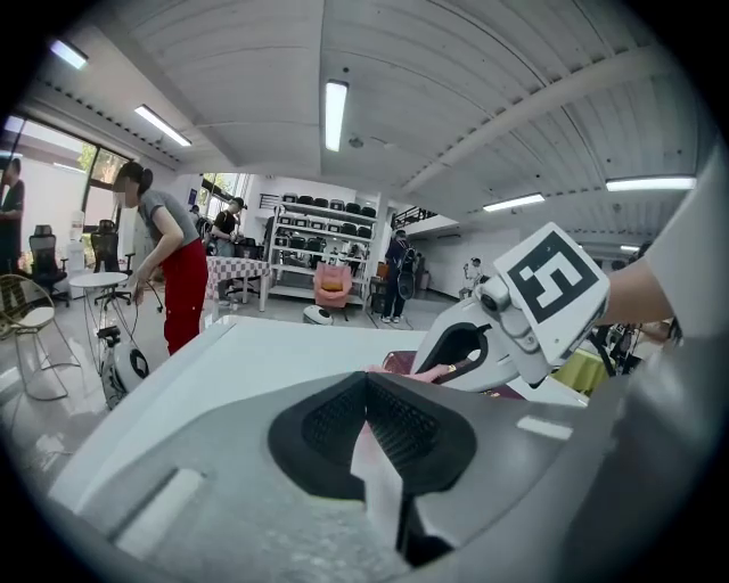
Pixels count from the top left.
Comparing how far the surface at (477, 230) and the surface at (338, 323) are from the camera, the farther is the surface at (477, 230).
The surface at (445, 284) and the surface at (317, 278) differ in depth, and the closer of them is the surface at (317, 278).
The surface at (269, 309) has a depth from the camera of 2.75 meters.
